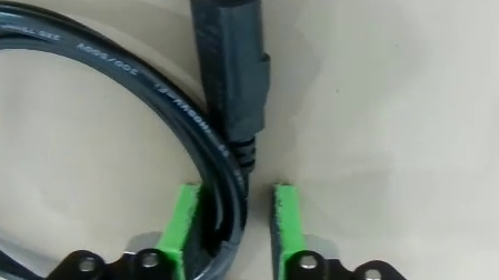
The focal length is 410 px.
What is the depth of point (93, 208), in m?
0.144
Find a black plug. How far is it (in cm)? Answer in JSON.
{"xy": [226, 65], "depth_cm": 11.1}
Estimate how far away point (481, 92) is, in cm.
15.0
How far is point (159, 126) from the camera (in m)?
0.134
